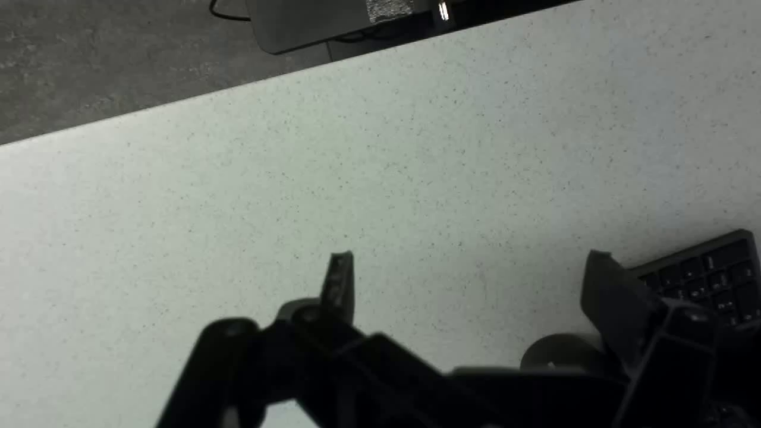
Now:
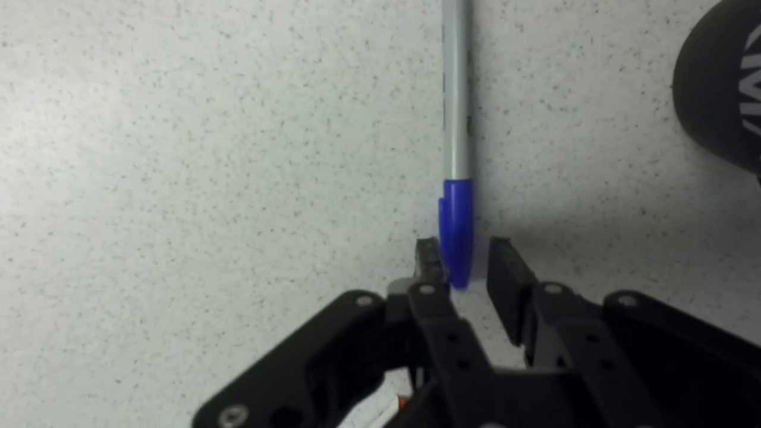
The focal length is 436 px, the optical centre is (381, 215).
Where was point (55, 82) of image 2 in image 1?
[209, 253]
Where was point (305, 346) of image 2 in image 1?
on the gripper
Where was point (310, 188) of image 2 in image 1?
hidden
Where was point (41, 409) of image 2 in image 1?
[139, 400]
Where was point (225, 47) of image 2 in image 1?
[295, 261]
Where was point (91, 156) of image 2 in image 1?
[215, 288]
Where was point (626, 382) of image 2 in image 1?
on the gripper
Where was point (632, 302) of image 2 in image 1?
on the gripper
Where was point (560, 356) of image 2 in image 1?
on the gripper
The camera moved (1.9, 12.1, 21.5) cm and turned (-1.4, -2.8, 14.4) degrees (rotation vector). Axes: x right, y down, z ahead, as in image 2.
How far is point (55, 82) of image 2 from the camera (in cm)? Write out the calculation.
In image 1: (209, 253)
Lens distortion: small
Corrected for the turn = (209, 253) rotated by (1.4, 2.8, -14.4) degrees = (247, 280)
Parallax in y = 280 - 82 = 198 px
Pixels from centre = 280 - 215 = 65 px
Depth = (focal length * move down - pixels from centre * move ahead) / parallax = (436 * 12.1 - 65 * 21.5) / 198 = (5275.6 - 1397.5) / 198 = 3878.1 / 198 = 19.6 cm
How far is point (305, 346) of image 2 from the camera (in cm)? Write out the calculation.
In image 1: it moves with the camera, so can't triangulate
Depth: about 10.1 cm
